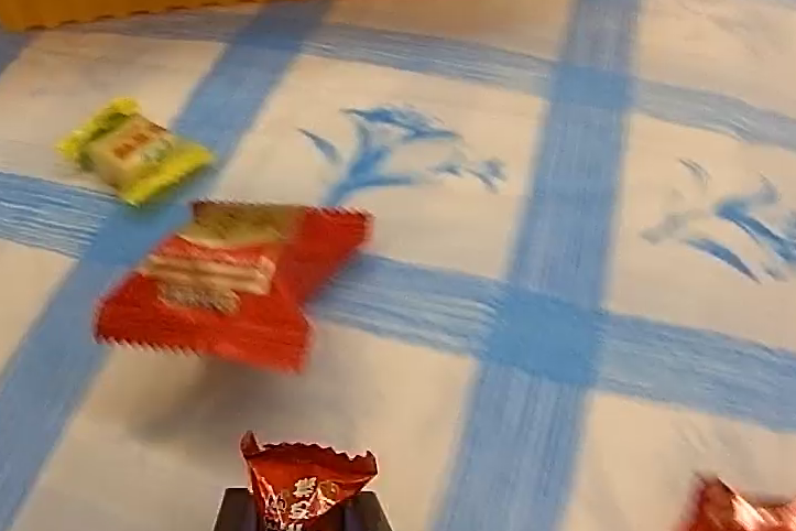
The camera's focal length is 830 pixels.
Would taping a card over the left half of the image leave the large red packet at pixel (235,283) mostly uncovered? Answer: No.
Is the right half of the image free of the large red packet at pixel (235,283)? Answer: Yes.
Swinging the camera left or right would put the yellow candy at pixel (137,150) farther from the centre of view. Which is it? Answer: Right.
